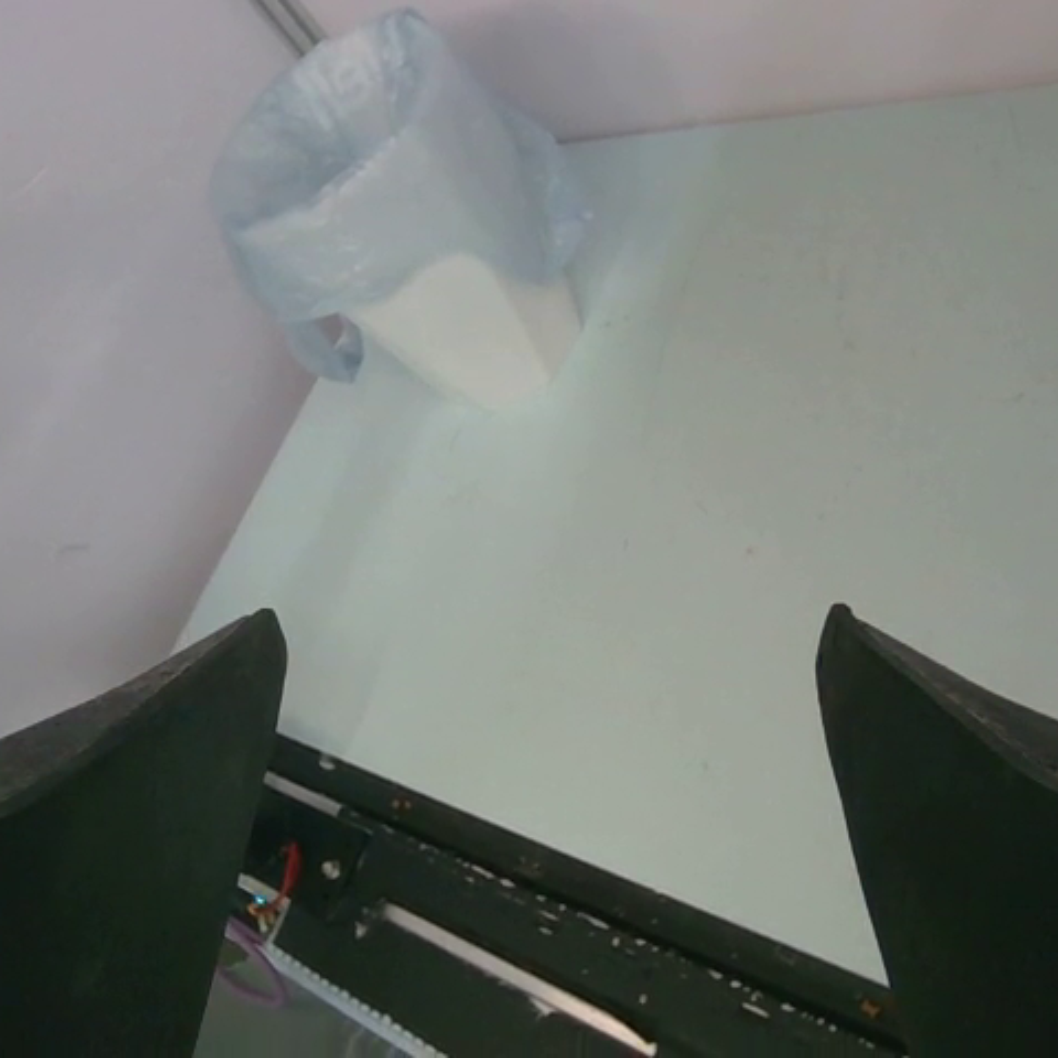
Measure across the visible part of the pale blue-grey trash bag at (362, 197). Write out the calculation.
Actual span ≈ 26.0 cm
Opposite edges: (236, 259), (525, 118)
Apparent span = √((525 - 236)² + (259 - 118)²) = 322 px
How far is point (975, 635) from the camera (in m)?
0.595
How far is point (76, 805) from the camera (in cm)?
8.5
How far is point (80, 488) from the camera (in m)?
0.946
